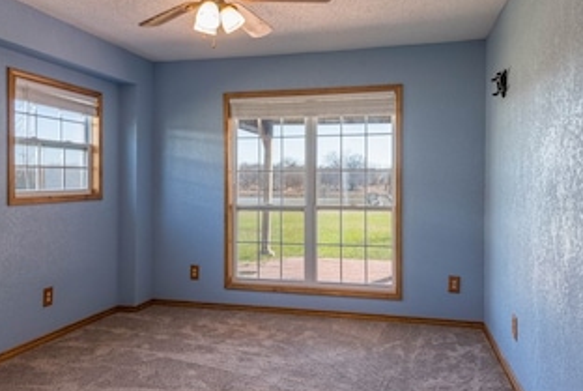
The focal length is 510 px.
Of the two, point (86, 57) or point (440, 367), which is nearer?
point (440, 367)

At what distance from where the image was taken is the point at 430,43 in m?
4.19

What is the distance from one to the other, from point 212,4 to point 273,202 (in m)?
2.59

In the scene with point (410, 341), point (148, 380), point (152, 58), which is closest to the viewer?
point (148, 380)

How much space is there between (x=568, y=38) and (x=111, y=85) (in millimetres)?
3705

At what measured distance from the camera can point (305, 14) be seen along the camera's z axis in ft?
11.1

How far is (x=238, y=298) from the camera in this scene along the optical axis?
184 inches

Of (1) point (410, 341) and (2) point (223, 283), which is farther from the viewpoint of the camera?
(2) point (223, 283)

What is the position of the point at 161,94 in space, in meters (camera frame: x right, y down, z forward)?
(-1.24, -0.97, 4.82)

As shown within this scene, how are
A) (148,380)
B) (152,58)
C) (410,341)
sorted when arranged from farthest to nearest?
(152,58)
(410,341)
(148,380)

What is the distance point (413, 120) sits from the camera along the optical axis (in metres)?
4.27

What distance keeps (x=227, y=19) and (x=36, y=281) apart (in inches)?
95.1

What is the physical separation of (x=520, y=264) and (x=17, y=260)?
322 cm

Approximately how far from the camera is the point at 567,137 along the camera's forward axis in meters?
1.99

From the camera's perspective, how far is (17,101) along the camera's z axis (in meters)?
3.50

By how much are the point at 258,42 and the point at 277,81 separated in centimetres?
53

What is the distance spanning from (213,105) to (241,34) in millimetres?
985

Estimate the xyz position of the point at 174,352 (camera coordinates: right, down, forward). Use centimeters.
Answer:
(-80, 107, 353)

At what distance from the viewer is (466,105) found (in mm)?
4142

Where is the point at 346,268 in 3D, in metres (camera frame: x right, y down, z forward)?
(0.49, 0.64, 4.57)

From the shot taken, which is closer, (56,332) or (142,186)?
(56,332)

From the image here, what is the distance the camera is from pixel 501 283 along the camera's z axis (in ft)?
11.1

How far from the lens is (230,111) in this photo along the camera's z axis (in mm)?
4680
